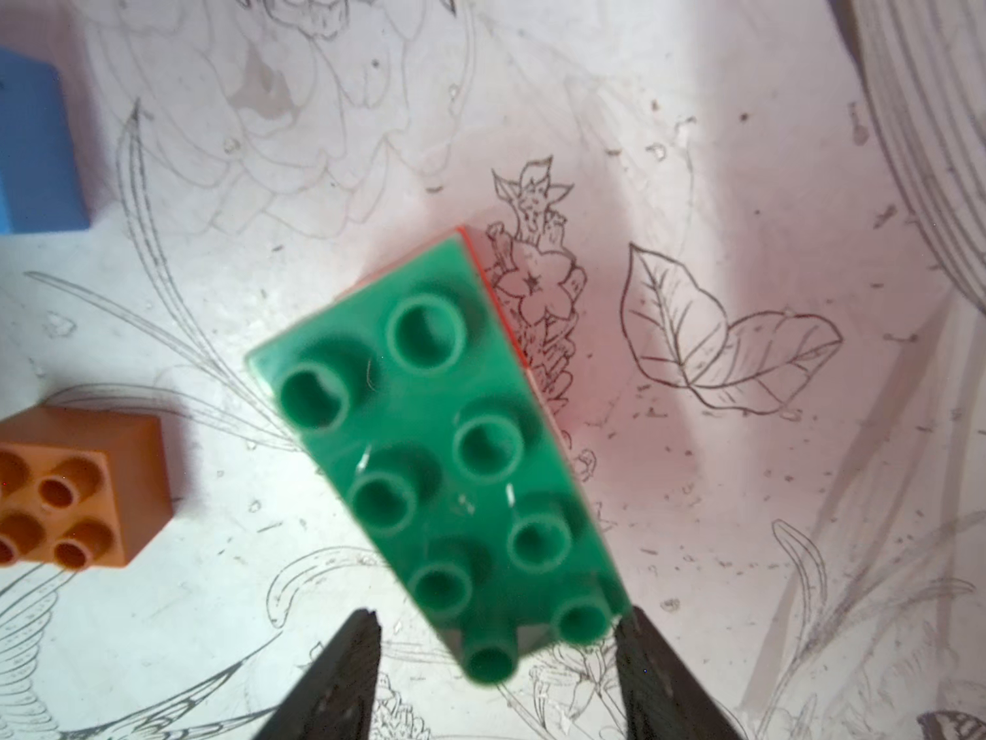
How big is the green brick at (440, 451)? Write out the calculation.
Physical size ≈ 5.8 cm
Edge pixels: (351, 292), (548, 644)
Apparent size = sqrt((548 - 351)^2 + (644 - 292)^2) = 403 px
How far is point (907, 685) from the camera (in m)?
0.170
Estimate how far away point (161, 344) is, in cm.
11.2
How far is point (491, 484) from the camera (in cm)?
6.1
